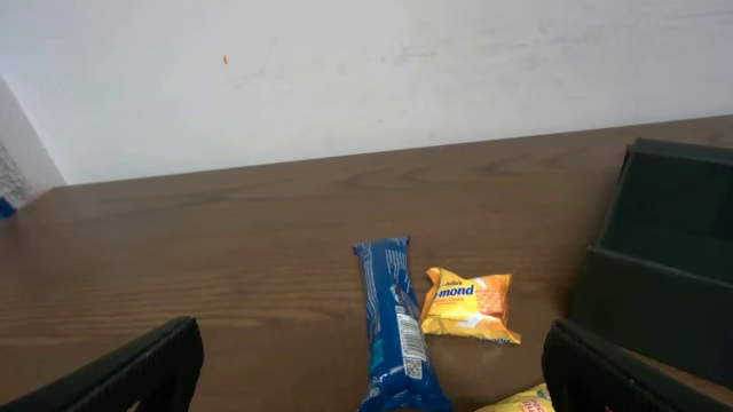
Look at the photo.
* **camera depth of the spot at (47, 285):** 15.8 in
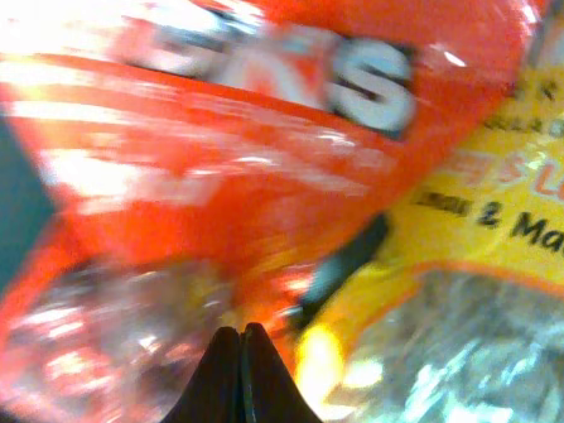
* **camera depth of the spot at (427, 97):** 3.2 in
